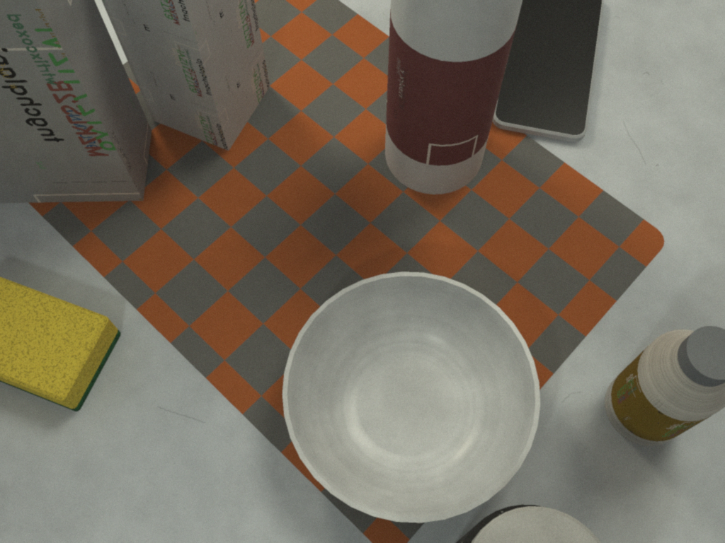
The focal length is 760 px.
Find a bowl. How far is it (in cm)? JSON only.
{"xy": [411, 396], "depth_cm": 50.4}
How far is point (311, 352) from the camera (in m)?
0.490
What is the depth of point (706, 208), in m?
0.568
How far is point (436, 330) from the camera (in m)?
0.515
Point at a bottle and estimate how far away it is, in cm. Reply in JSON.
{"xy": [669, 386], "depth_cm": 41.9}
